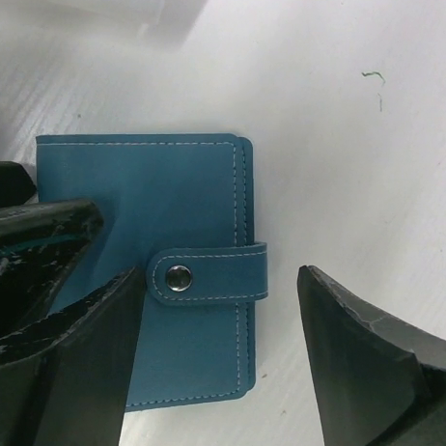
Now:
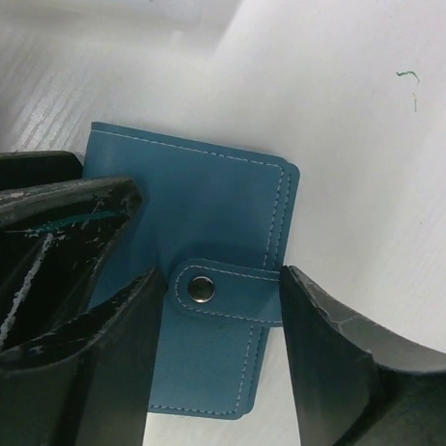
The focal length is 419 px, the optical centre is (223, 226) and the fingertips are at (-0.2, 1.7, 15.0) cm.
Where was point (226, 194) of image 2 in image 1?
[186, 181]
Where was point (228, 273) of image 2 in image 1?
[202, 257]
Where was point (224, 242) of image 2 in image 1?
[190, 229]
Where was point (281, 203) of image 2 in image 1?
[239, 178]
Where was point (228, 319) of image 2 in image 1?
[211, 301]
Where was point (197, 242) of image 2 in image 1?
[166, 233]
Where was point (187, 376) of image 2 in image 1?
[173, 364]
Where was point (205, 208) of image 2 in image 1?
[168, 198]
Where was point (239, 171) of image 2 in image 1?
[194, 155]
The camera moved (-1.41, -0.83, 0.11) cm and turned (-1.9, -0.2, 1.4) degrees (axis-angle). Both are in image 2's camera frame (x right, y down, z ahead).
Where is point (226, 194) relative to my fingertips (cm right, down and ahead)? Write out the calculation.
Same point in image 1: (186, 181)
Lens distortion: small
Corrected for the turn = (186, 181) rotated by (1.9, 0.2, -1.4) degrees = (186, 168)
Parallax in x = 186 - 226 = -40 px
Pixels from centre = 186 - 223 = -37 px
Depth = (focal length * move right - pixels from centre * move ahead) / parallax = (419 * (-1.41) - (-37) * 0.11) / (-40) = (-590.79 - (-4.07)) / (-40) = -586.72 / (-40) = 14.7 cm
Right of the camera = (x - centre x) * depth / focal length = (226 - 223) * 14.7 / 419 = 0.1 cm
Down from the camera = (y - centre y) * depth / focal length = (194 - 226) * 14.7 / 419 = -1.1 cm
From the fingertips = (right, down, depth) - fingertips = (0.1, -1.1, 14.7) - (-0.2, 1.7, 15.0) = (0.3, -2.8, -0.3) cm
Would closing now pinch that exact spot? no
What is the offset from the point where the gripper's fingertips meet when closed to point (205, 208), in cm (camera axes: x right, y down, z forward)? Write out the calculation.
Same point in image 1: (168, 198)
Lens distortion: small
Corrected for the turn = (168, 198) rotated by (1.9, 0.2, -1.4) degrees = (169, 185)
Parallax in x = 169 - 205 = -36 px
Pixels from centre = 169 - 223 = -54 px
Depth = (focal length * move right - pixels from centre * move ahead) / parallax = (419 * (-1.41) - (-54) * 0.11) / (-36) = (-590.79 - (-5.94)) / (-36) = -584.85 / (-36) = 16.2 cm
Right of the camera = (x - centre x) * depth / focal length = (205 - 223) * 16.2 / 419 = -0.7 cm
Down from the camera = (y - centre y) * depth / focal length = (208 - 226) * 16.2 / 419 = -0.7 cm
From the fingertips = (right, down, depth) - fingertips = (-0.7, -0.7, 16.2) - (-0.2, 1.7, 15.0) = (-0.5, -2.4, 1.2) cm
Would closing now pinch that exact spot? no
